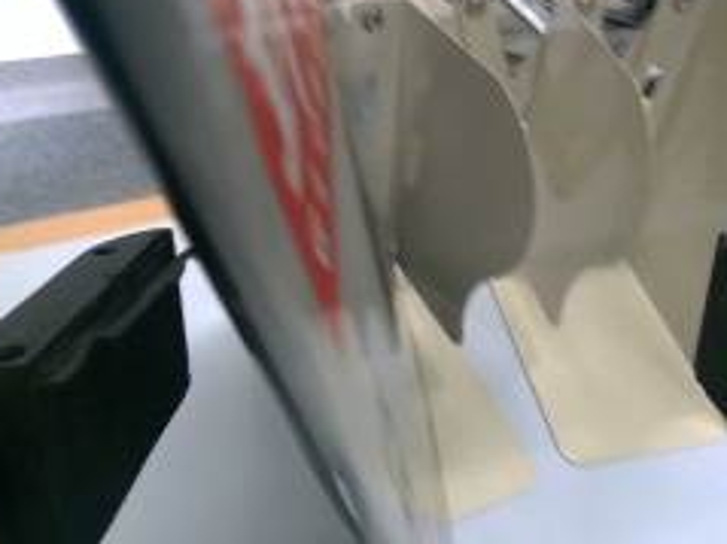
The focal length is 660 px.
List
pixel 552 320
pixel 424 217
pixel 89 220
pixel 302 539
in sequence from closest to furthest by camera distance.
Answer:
pixel 302 539 → pixel 424 217 → pixel 552 320 → pixel 89 220

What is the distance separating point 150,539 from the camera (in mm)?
265

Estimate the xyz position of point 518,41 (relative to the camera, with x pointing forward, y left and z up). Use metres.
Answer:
(1.950, -0.466, 0.691)

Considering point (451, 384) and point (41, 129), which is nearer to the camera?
point (451, 384)

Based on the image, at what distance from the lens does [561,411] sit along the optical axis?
30.6 centimetres

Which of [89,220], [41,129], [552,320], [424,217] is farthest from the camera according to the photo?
[41,129]

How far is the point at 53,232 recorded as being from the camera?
393 millimetres

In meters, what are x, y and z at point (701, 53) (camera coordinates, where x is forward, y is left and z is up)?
(0.294, -0.155, 0.101)

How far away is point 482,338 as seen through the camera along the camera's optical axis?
0.336 meters

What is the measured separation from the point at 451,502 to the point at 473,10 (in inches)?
8.10

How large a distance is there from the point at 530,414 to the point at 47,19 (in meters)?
1.586

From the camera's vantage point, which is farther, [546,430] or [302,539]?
[546,430]

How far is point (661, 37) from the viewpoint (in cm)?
29.5

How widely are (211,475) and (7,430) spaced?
0.772 ft

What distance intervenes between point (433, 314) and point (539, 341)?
59mm

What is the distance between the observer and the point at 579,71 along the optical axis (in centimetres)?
26.6

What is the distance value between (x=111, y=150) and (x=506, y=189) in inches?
55.96

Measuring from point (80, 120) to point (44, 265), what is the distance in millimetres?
1341

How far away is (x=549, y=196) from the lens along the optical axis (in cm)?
31.8

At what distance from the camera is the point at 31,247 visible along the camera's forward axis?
38.1cm

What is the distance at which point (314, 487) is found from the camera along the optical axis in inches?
11.09

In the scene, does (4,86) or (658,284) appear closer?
(658,284)

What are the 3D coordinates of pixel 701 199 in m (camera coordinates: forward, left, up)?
(0.308, -0.163, 0.035)
